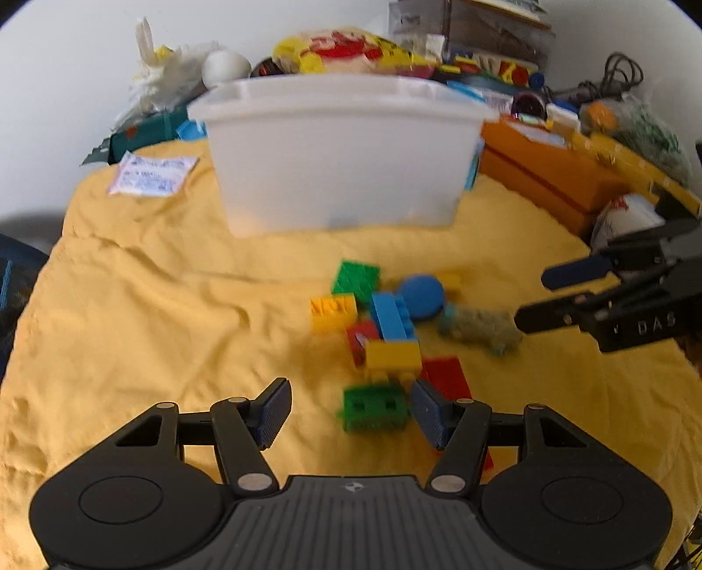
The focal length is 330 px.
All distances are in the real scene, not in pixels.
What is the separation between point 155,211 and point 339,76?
0.893ft

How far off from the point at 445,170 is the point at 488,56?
0.477m

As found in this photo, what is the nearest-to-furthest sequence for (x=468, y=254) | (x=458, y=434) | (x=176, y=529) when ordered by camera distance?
(x=176, y=529) → (x=458, y=434) → (x=468, y=254)

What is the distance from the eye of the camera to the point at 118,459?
58 millimetres

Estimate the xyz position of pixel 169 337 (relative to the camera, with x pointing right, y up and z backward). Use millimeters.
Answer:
(-130, -19, -210)

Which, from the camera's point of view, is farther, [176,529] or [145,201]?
[145,201]

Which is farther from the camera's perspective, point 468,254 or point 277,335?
point 468,254

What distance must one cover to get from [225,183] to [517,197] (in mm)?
367

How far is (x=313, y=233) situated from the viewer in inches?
12.07

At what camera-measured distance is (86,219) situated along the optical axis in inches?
12.10

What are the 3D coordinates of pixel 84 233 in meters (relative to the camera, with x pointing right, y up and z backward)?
(-0.327, 0.096, -0.295)

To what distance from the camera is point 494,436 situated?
0.088m

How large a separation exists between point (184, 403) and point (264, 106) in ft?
0.704

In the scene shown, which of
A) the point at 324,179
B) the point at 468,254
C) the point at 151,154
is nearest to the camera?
the point at 324,179

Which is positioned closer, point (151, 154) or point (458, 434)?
point (458, 434)

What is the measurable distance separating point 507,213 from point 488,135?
17.0 cm

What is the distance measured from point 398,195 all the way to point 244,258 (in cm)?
15.4

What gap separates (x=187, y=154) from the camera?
395 millimetres

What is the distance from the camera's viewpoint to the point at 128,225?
29.4 cm

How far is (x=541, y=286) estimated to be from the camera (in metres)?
0.270

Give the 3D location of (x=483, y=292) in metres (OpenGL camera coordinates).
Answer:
(0.114, 0.016, -0.263)

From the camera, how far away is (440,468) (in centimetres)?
6.5

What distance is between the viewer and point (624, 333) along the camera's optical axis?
0.111 meters
